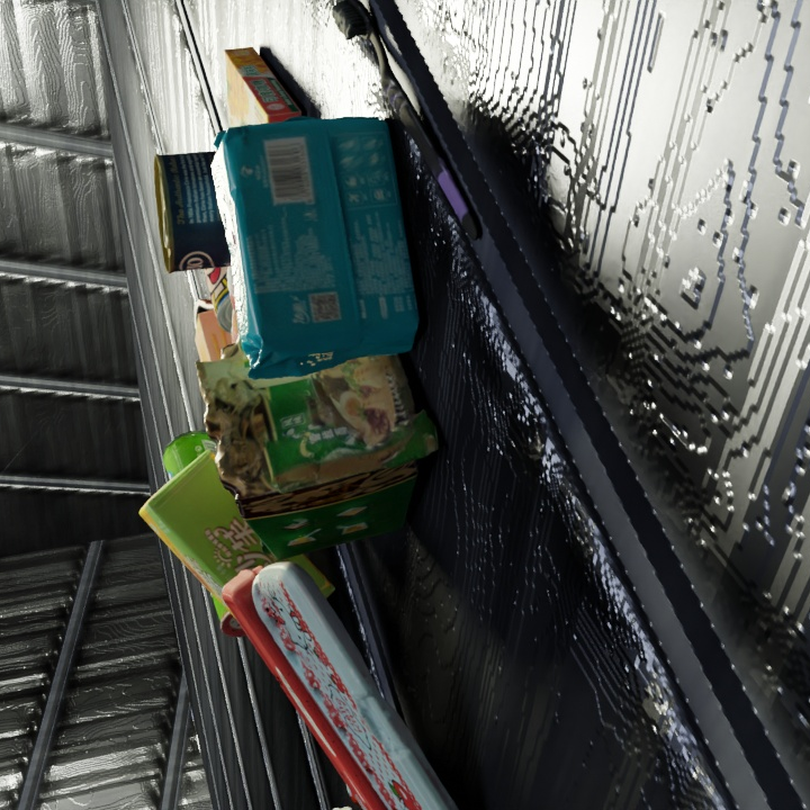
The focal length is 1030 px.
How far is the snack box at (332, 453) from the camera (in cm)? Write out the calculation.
Endpoints: (206, 431), (436, 431)
True size: about 13.3 cm
Apparent size = 436 - 206 = 230 px
Depth = focal length * true size / apparent size = 1030 * 13.3 / 230 = 59.6 cm
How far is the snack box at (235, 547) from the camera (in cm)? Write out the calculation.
Endpoints: (199, 454), (328, 594)
True size: about 17.0 cm
Apparent size = sqrt((328 - 199)^2 + (594 - 454)^2) = 190 px
Depth = focal length * true size / apparent size = 1030 * 17.0 / 190 = 92.2 cm
